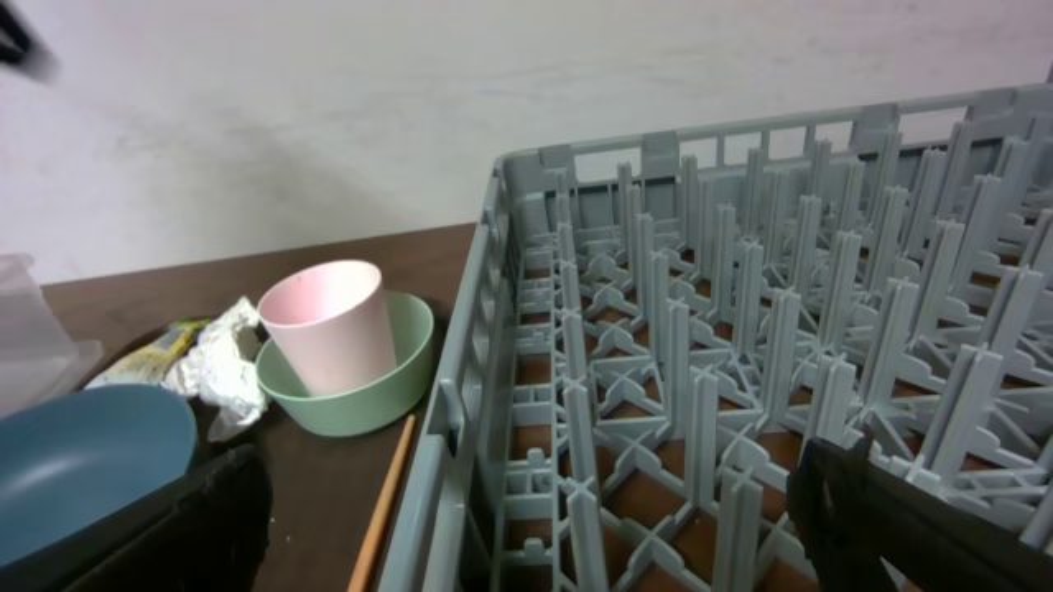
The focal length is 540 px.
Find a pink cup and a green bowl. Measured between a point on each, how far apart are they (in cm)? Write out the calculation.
Pink cup: pixel (341, 347), depth ≈ 30.9 cm
Green bowl: pixel (346, 413), depth ≈ 31.6 cm
Gap in the image plane ≈ 4.0 cm
Depth gap = 31.6 - 30.9 = 0.7 cm
Straight-line distance = sqrt(gap in the image plane^2 + depth gap^2) = sqrt(4.0^2 + 0.7^2) = 4.1 cm
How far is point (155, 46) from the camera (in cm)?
52.8
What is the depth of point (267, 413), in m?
0.375
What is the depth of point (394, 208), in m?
0.616
